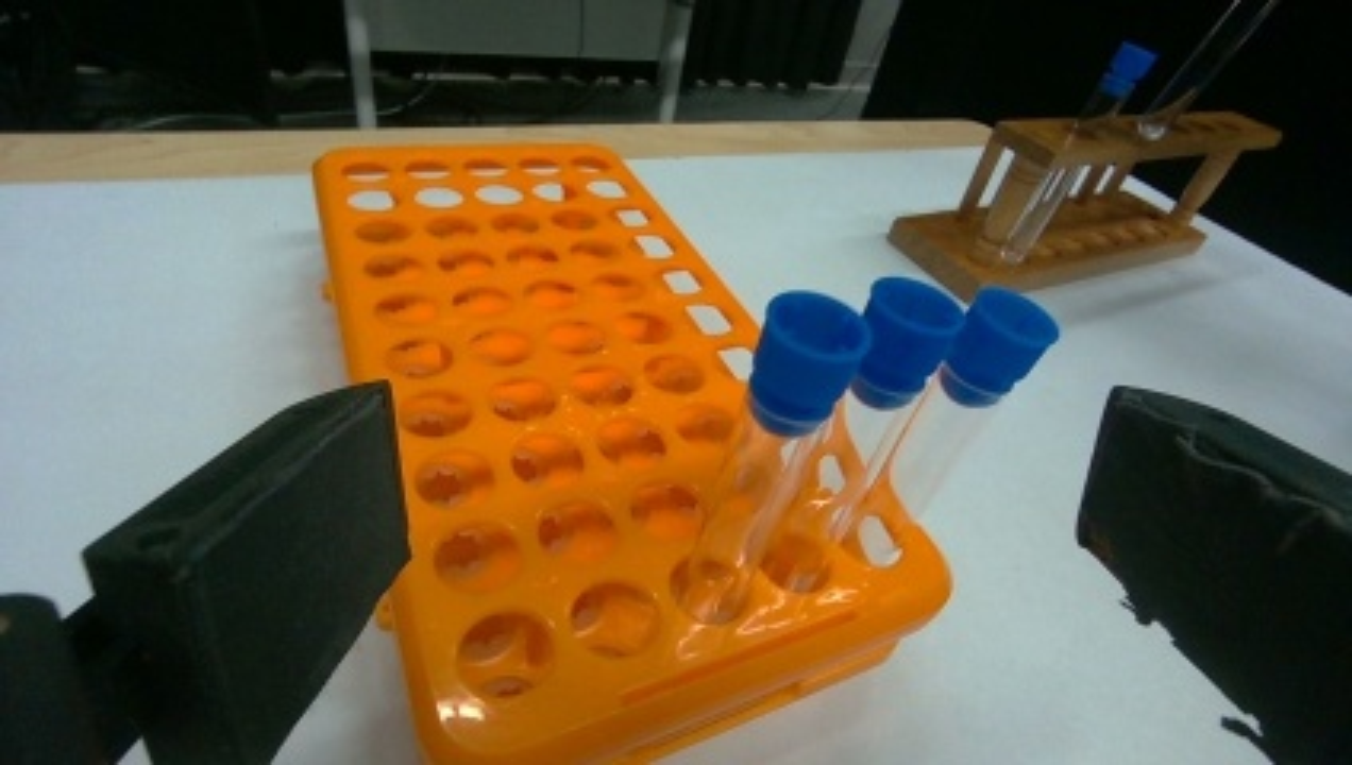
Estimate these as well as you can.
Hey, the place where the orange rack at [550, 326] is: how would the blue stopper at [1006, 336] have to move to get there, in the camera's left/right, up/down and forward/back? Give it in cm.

10 left, then 1 up, then 9 forward

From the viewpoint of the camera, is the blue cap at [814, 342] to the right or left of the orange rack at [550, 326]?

right

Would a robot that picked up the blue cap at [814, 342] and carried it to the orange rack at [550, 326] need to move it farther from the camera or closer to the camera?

farther

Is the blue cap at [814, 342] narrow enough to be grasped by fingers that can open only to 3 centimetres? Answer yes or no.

Yes.

